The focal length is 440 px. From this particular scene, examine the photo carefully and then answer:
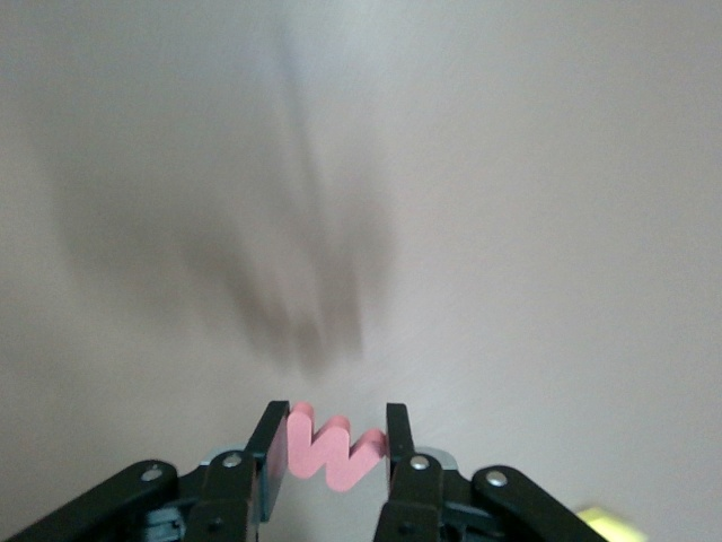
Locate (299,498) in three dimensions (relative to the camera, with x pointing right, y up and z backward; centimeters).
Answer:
(-3.2, -11.0, -21.5)

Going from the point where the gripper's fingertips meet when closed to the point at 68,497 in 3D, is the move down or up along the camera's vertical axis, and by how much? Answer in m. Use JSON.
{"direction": "down", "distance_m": 0.042}

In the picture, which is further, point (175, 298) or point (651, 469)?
point (651, 469)

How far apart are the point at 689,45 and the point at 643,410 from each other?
0.174 metres

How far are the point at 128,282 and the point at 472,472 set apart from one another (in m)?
0.187

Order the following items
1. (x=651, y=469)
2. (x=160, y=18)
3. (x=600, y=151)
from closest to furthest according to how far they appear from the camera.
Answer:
(x=160, y=18)
(x=600, y=151)
(x=651, y=469)

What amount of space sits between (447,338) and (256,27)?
0.514 ft

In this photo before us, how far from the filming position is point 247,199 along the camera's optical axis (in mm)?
187

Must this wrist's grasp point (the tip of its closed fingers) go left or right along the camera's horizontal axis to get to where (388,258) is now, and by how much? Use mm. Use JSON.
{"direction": "right", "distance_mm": 21}

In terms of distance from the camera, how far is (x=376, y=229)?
0.194 meters

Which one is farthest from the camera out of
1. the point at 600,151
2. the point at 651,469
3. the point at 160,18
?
the point at 651,469

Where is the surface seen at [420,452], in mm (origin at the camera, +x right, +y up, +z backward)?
(16, -51, -127)

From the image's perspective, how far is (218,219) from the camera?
0.187 m

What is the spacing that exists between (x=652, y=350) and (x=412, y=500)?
0.598ft

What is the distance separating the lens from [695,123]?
0.198m

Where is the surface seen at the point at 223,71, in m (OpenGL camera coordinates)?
(-0.057, 0.083, -0.176)

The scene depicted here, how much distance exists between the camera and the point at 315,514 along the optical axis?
217 millimetres

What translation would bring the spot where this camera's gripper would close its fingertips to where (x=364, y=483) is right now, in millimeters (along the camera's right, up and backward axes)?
(11, -41, -52)

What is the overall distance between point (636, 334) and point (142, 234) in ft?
0.776

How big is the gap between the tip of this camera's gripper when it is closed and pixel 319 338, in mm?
51

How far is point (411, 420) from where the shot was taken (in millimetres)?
213

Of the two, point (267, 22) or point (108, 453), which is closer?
point (267, 22)

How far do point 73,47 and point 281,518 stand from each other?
22.7cm

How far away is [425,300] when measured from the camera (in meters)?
0.203

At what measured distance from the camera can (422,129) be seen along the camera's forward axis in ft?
0.617

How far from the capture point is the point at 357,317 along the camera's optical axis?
0.201 m

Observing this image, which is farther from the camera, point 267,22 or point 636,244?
point 636,244
